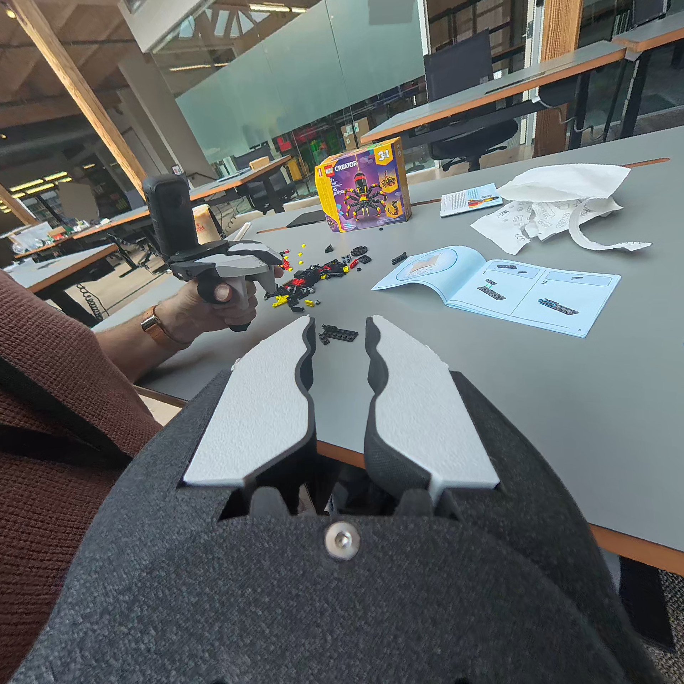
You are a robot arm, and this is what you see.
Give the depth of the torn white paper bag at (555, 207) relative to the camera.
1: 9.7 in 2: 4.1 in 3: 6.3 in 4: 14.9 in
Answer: 4
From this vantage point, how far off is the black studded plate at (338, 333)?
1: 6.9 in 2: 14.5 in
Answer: 2
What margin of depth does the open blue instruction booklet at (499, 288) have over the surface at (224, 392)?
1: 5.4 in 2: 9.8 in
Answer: 2
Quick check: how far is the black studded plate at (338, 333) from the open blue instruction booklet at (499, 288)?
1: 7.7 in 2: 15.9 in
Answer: 1
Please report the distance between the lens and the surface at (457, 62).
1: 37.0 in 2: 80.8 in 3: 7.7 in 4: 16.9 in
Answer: 2
